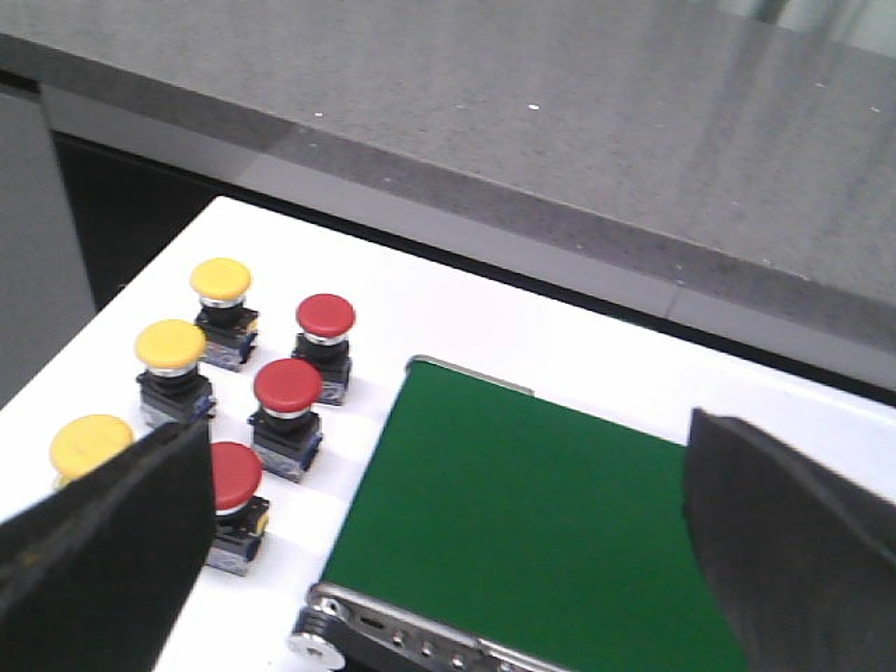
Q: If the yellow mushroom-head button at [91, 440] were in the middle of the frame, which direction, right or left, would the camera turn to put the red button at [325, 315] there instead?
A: Right
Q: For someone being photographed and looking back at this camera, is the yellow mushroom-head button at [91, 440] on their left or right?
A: Right
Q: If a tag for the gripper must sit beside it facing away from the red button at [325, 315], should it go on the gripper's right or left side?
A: Right
